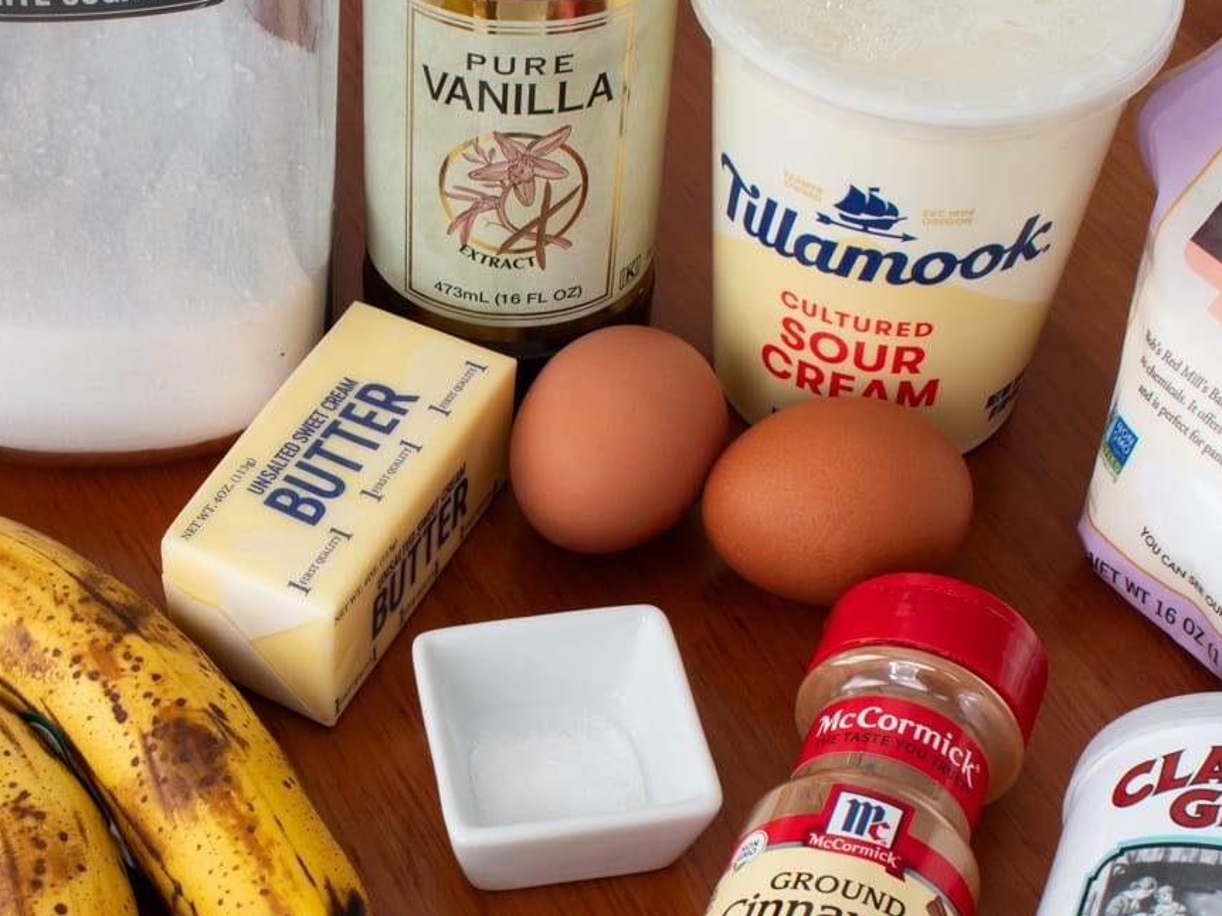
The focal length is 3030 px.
(1) What is the longest dimension of the stick of butter seen at 342,508? Tell me briefly.
Solution: It's about 0.083 metres long.
(2) What is the maximum extent of the red cap on spice jar seen at 944,633? Tell me briefly.
Solution: About 0.042 metres, I think.
(3) wondering how long the brown egg seen at 837,496 is
Tell me briefly.
Solution: 0.054 metres or so.
(4) Determine the physical width of the white square dish seen at 564,745. Tell me briefly.
Solution: I'd put it at 0.066 metres.
